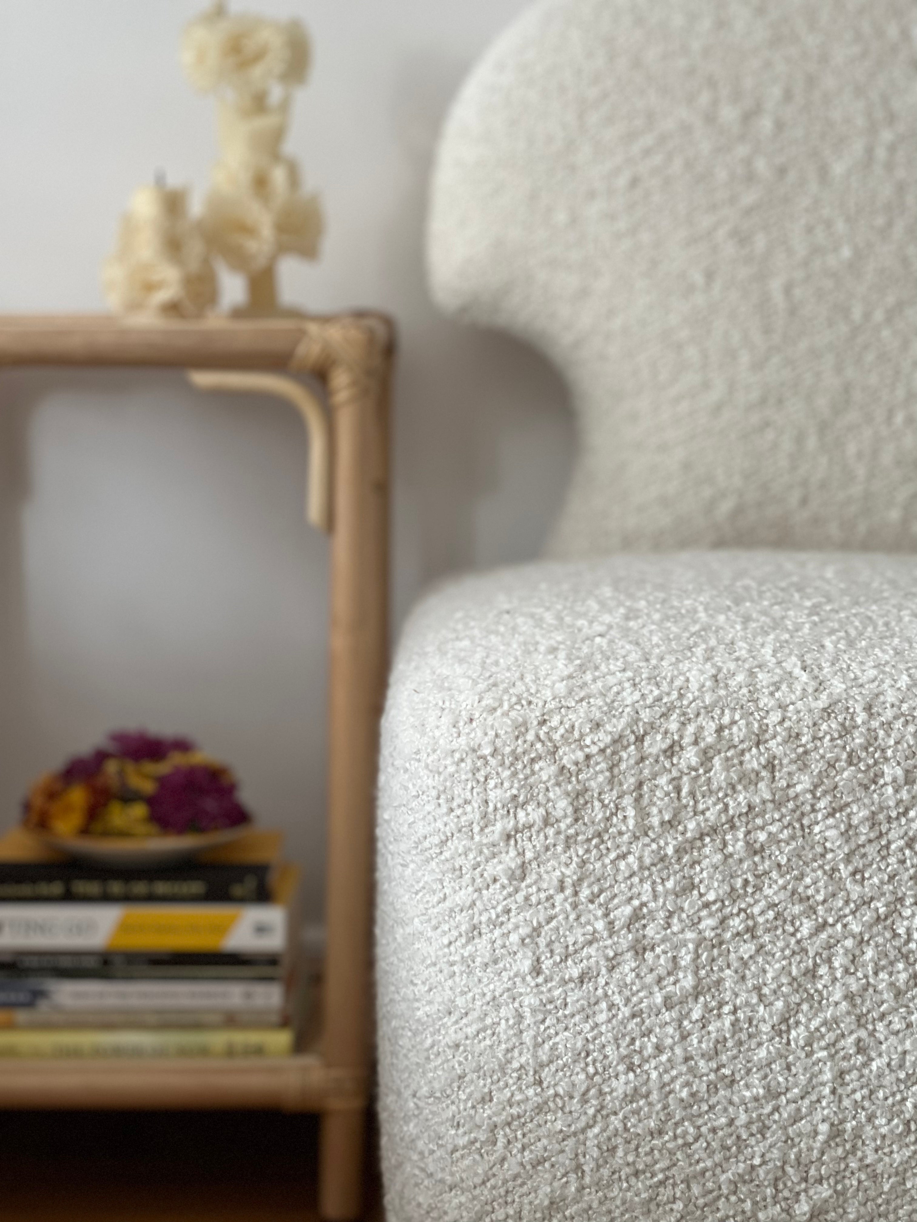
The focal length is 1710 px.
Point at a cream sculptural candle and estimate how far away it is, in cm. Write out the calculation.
Location: (159, 258)
Endpoints: (156, 183), (163, 315)
Span in pixels = sqrt((163 - 156)^2 + (315 - 183)^2) = 132 px
True span ≈ 9.4 cm
Distance = focal length * true span / span in pixels = 1710 * 9.4 / 132 = 121.8 cm
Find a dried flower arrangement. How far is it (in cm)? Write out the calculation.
Location: (136, 789)
Endpoints: (26, 799), (234, 785)
Span in pixels = sqrt((234 - 26)^2 + (799 - 785)^2) = 208 px
True span ≈ 15.0 cm
Distance = focal length * true span / span in pixels = 1710 * 15.0 / 208 = 123.3 cm
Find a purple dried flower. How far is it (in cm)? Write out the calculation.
Location: (196, 802)
Endpoints: (149, 797), (243, 807)
Span in pixels = sqrt((243 - 149)^2 + (807 - 797)^2) = 95 px
True span ≈ 6.8 cm
Distance = focal length * true span / span in pixels = 1710 * 6.8 / 95 = 122.4 cm
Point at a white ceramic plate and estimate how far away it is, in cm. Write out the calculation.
Location: (139, 846)
Endpoints: (32, 833), (250, 829)
Span in pixels = sqrt((250 - 32)^2 + (833 - 829)^2) = 218 px
True span ≈ 15.3 cm
Distance = focal length * true span / span in pixels = 1710 * 15.3 / 218 = 120.0 cm
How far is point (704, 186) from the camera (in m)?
1.242
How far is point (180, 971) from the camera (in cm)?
119.6
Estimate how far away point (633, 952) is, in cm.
83.7
